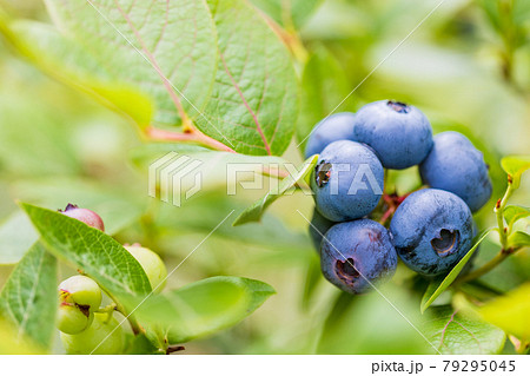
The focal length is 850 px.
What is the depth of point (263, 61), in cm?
15.9
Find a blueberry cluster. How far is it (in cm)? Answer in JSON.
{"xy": [411, 216], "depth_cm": 15.0}
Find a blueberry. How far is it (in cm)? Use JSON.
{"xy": [432, 231], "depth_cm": 14.9}
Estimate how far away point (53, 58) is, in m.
0.14
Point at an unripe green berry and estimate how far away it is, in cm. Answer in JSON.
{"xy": [97, 337], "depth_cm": 14.7}
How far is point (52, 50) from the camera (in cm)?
13.6
